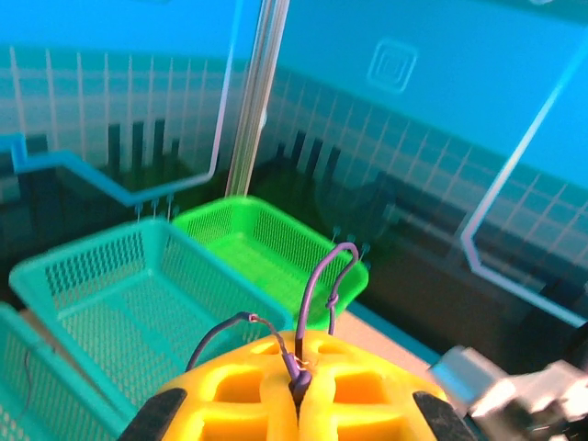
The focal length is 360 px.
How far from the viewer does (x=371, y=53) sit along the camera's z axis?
24.61 inches

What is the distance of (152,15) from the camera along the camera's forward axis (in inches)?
20.23

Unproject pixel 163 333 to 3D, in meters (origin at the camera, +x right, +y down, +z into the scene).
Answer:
(-0.219, 0.189, 0.596)

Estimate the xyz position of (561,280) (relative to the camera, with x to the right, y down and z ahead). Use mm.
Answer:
(438, 99, 578)

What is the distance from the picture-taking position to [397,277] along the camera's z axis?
0.740 metres

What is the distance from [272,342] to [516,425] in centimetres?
16.8

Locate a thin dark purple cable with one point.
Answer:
(309, 290)

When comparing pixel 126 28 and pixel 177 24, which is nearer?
pixel 126 28

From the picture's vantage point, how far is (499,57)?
1.732ft

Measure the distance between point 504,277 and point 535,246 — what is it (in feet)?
0.249

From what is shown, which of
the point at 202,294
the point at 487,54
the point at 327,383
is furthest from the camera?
the point at 202,294

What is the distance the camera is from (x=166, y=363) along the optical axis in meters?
0.553

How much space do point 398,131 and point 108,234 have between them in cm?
53.9

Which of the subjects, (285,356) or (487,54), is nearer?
(285,356)

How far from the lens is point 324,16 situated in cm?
64.7

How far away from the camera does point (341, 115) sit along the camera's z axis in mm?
693

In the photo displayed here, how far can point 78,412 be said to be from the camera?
0.397 meters

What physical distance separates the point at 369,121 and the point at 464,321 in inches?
16.76
